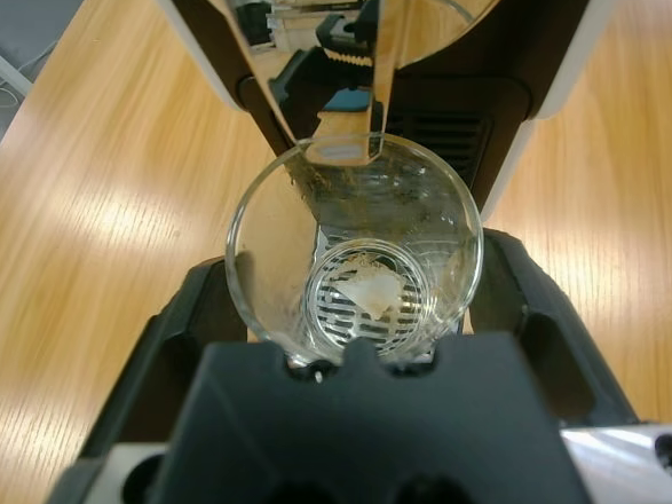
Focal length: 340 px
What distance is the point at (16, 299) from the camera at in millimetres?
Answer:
253 mm
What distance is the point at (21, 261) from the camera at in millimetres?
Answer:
265 mm
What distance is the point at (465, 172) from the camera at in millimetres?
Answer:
123 mm
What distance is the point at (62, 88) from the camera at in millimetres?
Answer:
330 mm
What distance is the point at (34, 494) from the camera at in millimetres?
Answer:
198 mm
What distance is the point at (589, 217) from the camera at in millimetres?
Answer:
192 mm
